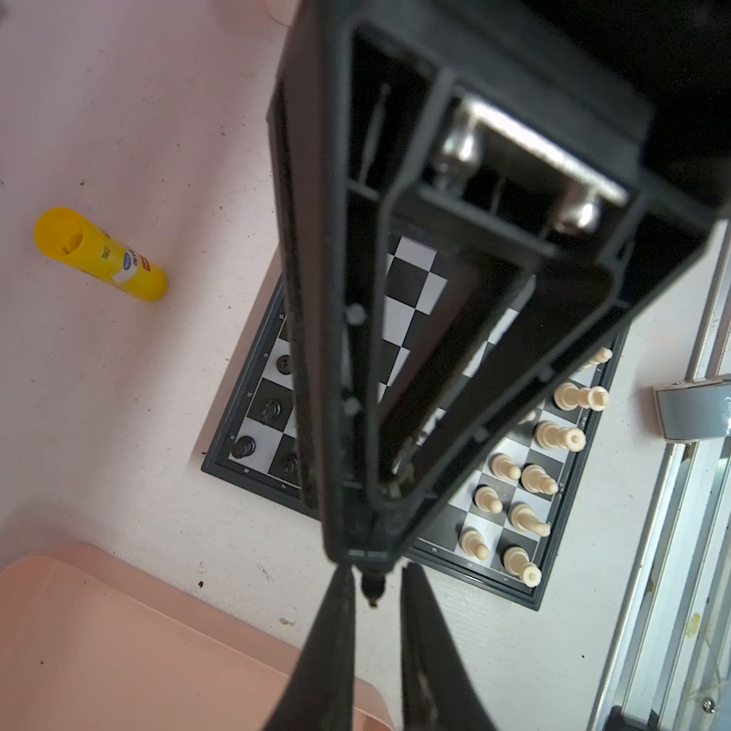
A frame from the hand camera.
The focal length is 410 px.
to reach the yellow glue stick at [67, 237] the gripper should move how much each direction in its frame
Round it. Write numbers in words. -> fifteen centimetres to the left, five centimetres up and fifteen centimetres forward
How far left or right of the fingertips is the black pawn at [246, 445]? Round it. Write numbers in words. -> eight centimetres to the left
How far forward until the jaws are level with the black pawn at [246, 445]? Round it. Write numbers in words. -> sixteen centimetres
